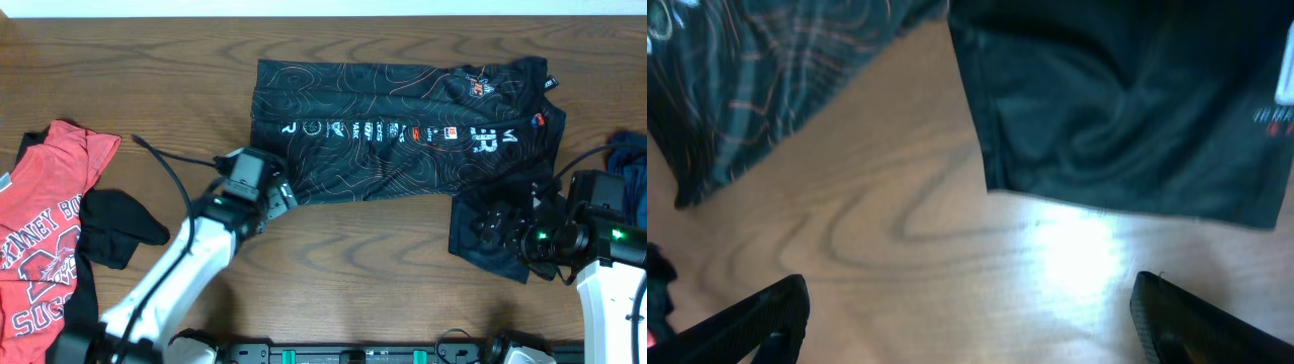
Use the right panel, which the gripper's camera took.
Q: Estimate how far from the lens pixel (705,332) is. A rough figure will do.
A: 0.06 m
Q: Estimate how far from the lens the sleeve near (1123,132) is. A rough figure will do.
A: 0.18 m
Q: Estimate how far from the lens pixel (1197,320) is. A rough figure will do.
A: 0.07 m
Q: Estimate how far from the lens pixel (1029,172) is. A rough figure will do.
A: 0.21 m
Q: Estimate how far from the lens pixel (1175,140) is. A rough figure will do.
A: 0.17 m
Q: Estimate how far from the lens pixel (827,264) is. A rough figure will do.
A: 0.33 m
